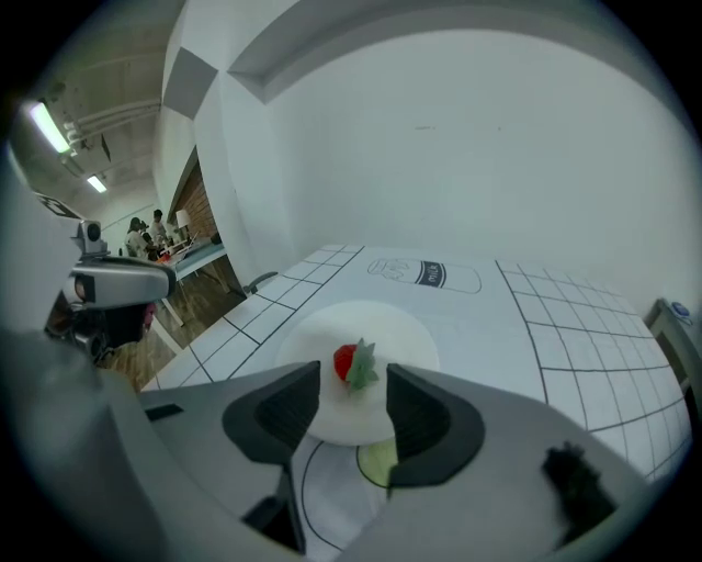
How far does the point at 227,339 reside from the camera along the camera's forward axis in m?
0.18

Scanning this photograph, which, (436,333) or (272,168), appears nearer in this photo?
(436,333)

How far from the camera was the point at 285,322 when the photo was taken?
0.21 metres

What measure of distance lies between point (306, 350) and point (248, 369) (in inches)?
2.75

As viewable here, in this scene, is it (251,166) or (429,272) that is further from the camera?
(251,166)

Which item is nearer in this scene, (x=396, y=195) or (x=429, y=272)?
(x=429, y=272)

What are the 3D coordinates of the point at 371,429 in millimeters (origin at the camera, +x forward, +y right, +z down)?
(98, 14, 111)

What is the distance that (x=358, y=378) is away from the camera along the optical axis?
0.12m

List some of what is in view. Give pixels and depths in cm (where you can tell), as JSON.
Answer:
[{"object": "strawberry", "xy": [354, 364], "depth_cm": 11.8}, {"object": "green printed circle", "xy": [376, 464]}, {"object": "plate", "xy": [329, 327], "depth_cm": 18.4}]

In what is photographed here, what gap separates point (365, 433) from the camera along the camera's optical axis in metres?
0.10

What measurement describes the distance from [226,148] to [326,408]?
74.3 centimetres

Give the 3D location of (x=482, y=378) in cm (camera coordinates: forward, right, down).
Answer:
(11.4, 11.7, 8.9)

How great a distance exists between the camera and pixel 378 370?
13.7 cm

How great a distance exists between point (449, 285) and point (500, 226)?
0.830 ft

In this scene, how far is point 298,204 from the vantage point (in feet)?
1.97

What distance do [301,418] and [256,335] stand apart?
0.15 meters

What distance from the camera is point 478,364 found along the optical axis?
0.12 meters

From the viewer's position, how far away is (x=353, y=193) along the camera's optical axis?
0.47 metres
